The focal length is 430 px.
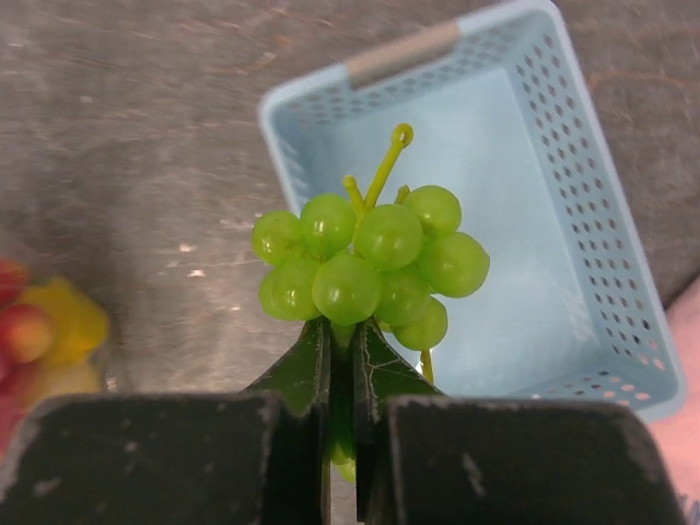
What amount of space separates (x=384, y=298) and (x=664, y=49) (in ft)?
1.302

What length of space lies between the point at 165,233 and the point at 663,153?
1.428 ft

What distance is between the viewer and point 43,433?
0.033 metres

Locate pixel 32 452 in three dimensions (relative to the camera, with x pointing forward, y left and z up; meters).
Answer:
(0.032, 0.024, -0.014)

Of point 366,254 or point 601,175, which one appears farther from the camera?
point 601,175

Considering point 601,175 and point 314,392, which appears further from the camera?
point 601,175

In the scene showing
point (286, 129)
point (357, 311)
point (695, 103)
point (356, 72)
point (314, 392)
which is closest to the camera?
point (314, 392)

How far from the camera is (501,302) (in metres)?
0.364

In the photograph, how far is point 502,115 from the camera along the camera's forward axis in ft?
1.177

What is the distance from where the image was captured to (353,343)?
109 mm

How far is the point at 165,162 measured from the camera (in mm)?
374

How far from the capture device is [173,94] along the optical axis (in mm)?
372

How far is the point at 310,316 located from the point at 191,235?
0.935 feet

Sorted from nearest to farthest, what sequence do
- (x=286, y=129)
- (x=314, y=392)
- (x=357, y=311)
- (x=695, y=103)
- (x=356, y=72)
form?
1. (x=314, y=392)
2. (x=357, y=311)
3. (x=356, y=72)
4. (x=286, y=129)
5. (x=695, y=103)

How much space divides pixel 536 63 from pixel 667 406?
0.256 m

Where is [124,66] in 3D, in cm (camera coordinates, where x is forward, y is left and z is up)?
(37.3, 19.9, 17.5)

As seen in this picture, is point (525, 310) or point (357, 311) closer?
point (357, 311)

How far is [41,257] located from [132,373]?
0.436 feet

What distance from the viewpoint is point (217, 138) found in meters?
0.372

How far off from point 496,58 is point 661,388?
0.893 ft

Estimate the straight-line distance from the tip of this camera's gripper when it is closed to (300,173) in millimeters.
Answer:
209

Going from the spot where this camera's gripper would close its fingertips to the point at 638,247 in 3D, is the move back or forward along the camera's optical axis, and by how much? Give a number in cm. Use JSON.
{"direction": "forward", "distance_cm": 13.2}

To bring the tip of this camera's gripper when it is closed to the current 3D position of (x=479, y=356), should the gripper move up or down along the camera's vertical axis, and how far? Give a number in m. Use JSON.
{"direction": "down", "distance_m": 0.062}

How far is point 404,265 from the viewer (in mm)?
120

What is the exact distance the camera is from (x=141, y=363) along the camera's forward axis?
38.0 cm

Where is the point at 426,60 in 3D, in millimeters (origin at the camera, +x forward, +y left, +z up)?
(302, -54, 145)

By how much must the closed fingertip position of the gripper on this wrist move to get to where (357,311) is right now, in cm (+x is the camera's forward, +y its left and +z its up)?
(-3.8, -0.4, 0.5)
